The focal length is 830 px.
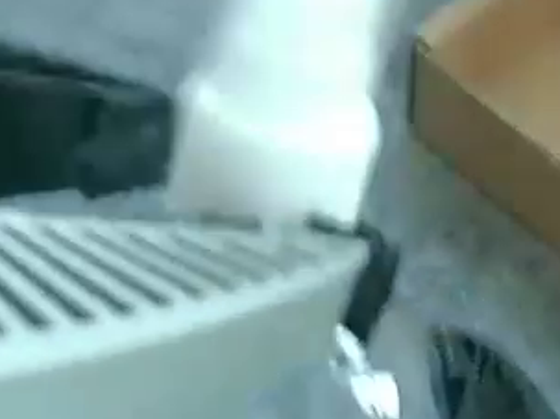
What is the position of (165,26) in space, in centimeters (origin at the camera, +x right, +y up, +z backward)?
(-4.2, 6.8, -31.0)

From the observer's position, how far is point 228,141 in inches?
3.57

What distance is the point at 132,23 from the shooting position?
0.312 m

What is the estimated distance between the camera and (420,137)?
0.259 m

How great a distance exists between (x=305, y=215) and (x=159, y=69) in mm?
212

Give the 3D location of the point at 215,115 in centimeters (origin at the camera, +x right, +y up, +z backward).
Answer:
(-0.7, 1.0, -9.0)

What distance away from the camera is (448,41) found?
23.6 centimetres

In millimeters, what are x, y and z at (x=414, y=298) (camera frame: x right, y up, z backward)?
(38, -25, -236)

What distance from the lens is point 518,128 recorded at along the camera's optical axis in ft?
0.697

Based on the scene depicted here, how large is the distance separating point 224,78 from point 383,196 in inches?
6.74

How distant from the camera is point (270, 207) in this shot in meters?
0.095

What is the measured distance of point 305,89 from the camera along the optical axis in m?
0.090

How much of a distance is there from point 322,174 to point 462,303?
0.494 feet

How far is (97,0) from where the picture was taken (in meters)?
0.322

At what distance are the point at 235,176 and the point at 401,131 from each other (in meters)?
0.183

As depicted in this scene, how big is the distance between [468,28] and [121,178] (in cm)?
15.8

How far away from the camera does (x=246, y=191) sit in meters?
0.094

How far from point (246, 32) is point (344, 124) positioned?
1.5cm
